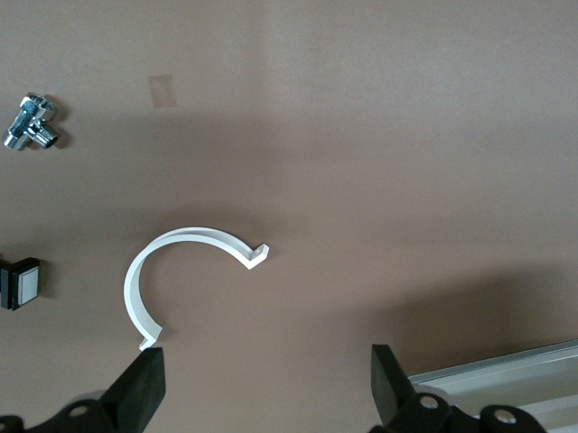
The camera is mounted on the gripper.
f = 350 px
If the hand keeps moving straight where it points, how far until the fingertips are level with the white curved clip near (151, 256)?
23.2 centimeters in the pointing direction.
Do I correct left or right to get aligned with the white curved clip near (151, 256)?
Left.
